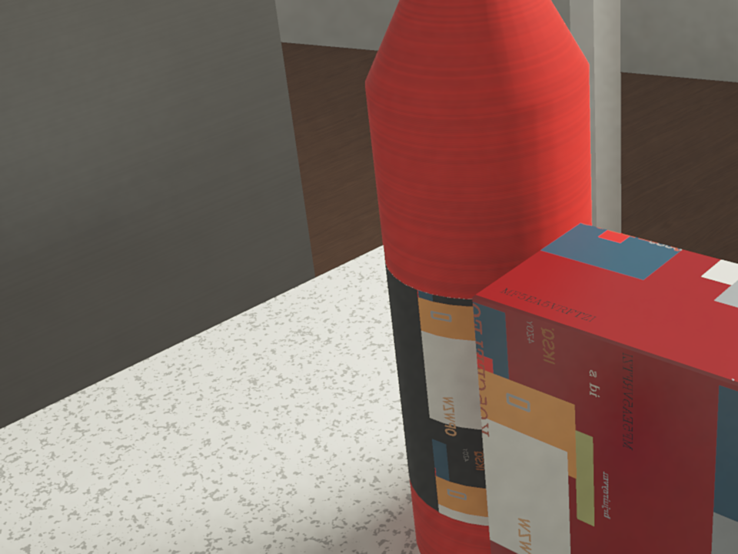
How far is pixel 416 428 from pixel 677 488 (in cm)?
17.3

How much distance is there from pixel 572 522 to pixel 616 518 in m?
0.021

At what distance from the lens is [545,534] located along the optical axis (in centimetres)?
40.6

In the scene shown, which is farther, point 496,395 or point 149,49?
point 149,49

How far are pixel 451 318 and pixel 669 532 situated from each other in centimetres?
13.3

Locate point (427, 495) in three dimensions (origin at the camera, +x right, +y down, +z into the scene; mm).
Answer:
(26, 99, 524)

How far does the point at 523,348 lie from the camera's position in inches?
14.73

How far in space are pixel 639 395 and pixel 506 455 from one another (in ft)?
0.227

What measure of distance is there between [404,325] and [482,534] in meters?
0.104

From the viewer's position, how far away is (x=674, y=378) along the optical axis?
1.103 feet

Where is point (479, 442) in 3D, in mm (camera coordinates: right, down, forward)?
(47, 70, 490)

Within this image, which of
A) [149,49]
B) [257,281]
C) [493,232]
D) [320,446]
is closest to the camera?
[493,232]

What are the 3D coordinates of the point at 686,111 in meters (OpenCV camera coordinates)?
(0.968, -0.502, 3.531)

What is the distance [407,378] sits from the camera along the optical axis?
501 millimetres

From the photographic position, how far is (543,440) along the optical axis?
0.387 meters

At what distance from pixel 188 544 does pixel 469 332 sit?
8.21 inches

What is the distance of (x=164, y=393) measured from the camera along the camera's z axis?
0.707m

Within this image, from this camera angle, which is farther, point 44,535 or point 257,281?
point 257,281

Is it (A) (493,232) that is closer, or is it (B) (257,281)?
(A) (493,232)

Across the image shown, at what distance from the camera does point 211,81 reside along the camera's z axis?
2.986 ft

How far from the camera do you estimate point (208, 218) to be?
3.112 ft

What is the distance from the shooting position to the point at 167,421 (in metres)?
0.680

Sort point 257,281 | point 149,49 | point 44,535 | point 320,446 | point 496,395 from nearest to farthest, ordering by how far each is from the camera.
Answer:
1. point 496,395
2. point 44,535
3. point 320,446
4. point 149,49
5. point 257,281
